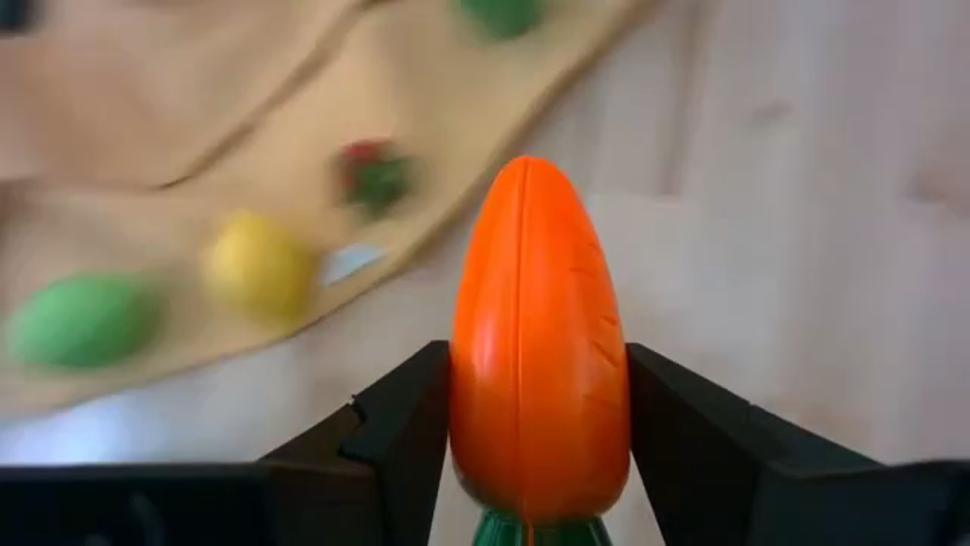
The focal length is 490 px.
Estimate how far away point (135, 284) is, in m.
0.274
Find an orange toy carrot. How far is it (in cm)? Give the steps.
Pixel: (540, 342)
Opposite edges: (450, 351), (625, 351)
Apparent span = 625 - 450 = 175 px
Actual span ~ 3.4 cm
Distance = focal length * actual span / apparent span = 490 * 3.4 / 175 = 9.5 cm
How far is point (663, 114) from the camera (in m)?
0.234
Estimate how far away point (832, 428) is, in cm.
20.7
